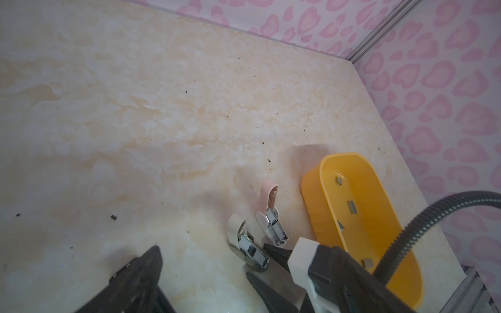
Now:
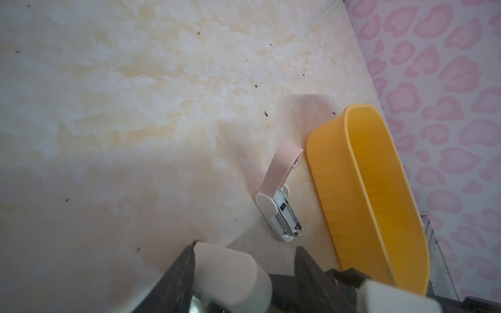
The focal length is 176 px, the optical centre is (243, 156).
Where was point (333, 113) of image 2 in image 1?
hidden
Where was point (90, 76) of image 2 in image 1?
[175, 147]
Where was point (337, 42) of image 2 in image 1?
[343, 99]
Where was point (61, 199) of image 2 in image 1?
[160, 202]
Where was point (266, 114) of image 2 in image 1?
[269, 161]
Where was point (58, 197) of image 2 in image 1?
[159, 201]
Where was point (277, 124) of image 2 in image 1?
[278, 167]
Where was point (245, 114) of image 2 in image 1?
[254, 161]
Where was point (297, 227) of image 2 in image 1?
[285, 238]
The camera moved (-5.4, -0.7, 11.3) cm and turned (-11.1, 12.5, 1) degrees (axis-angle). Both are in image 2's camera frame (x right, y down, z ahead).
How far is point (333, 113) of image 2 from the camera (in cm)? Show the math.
Match in image 1: hidden, so can't triangulate
Estimated depth: about 33.9 cm
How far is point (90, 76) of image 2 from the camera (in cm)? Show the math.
Match in image 1: (175, 147)
Lens distortion: small, but non-square pixels can throw off triangulation
Estimated depth: about 12.8 cm
